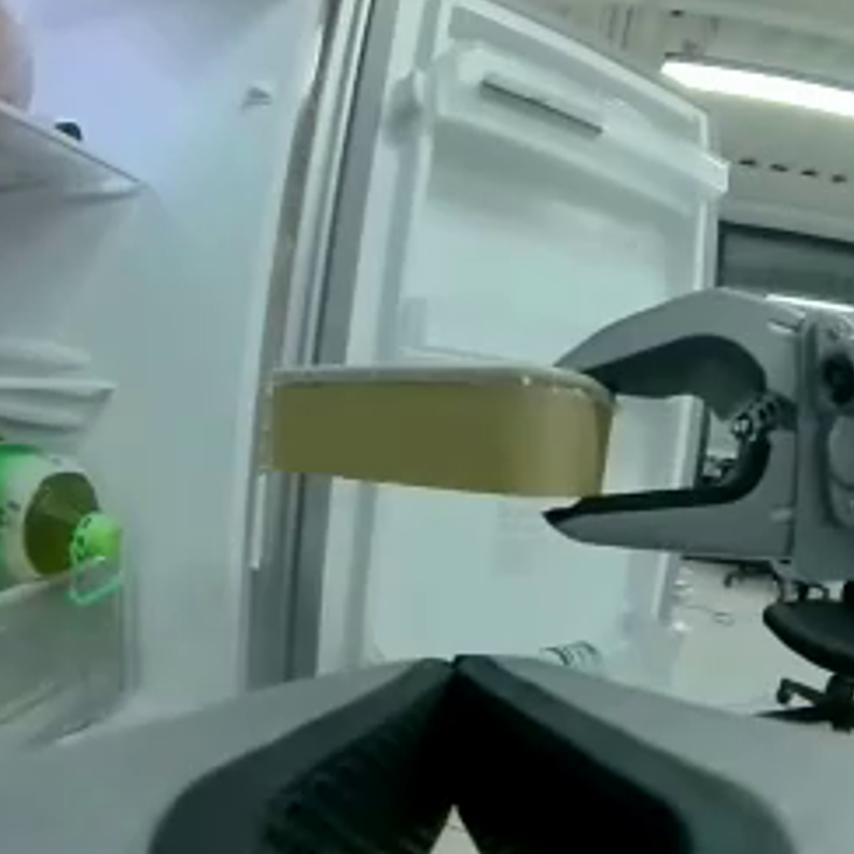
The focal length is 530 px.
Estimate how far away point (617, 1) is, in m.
1.766
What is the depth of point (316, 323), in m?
0.425
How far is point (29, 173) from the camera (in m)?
0.406
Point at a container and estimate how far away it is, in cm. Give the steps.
Pixel: (428, 428)
Endpoints: (433, 487), (443, 362)
Size in the image = √((443 - 433)² + (487 - 362)²) = 125 px
Real size ≈ 4.6 cm
Depth = focal length × real size / size in the image = 530 × 4.6 / 125 = 19.5 cm
